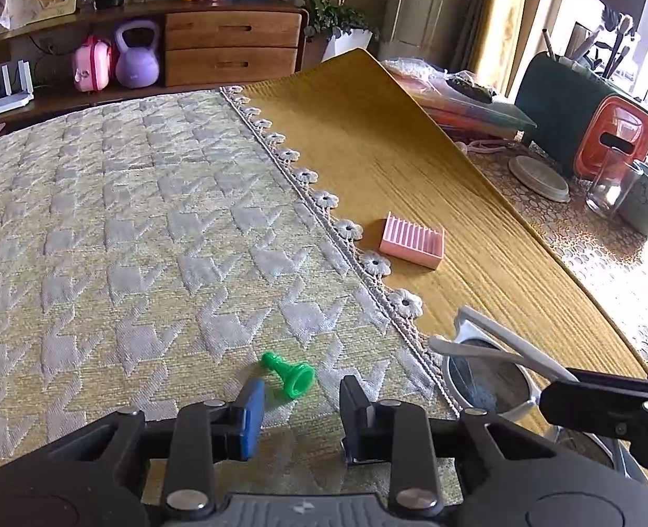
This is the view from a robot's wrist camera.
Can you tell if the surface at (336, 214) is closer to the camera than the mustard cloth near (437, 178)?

Yes.

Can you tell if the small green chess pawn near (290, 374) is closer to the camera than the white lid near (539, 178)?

Yes.

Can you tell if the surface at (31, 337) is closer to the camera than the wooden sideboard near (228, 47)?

Yes.

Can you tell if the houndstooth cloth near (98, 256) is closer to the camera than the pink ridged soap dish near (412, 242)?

Yes.

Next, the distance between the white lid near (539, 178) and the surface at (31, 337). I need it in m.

0.487 m.

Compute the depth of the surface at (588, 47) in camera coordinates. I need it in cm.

38.0 cm.

